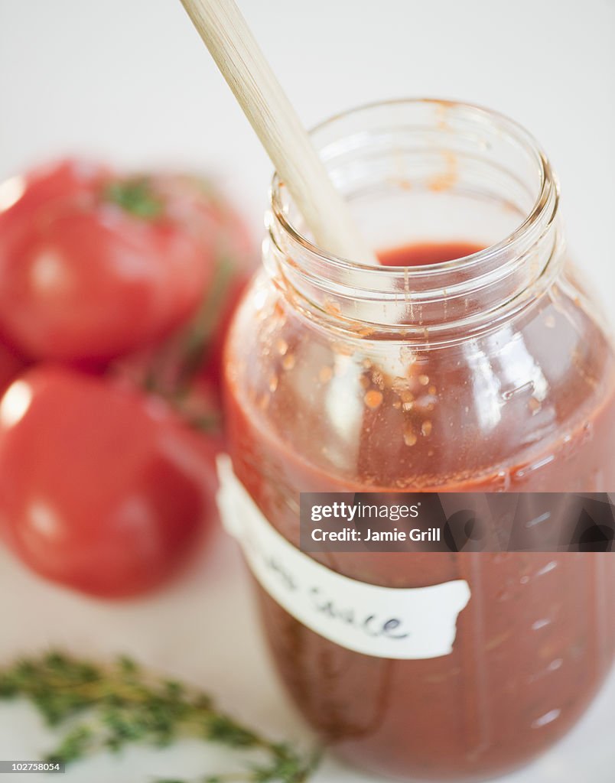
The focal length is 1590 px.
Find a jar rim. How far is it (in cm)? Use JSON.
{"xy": [456, 264], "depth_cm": 34.4}
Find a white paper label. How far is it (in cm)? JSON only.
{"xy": [340, 592], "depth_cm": 38.3}
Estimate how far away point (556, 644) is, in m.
0.401
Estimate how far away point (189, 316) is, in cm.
53.0
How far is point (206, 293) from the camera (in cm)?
52.8
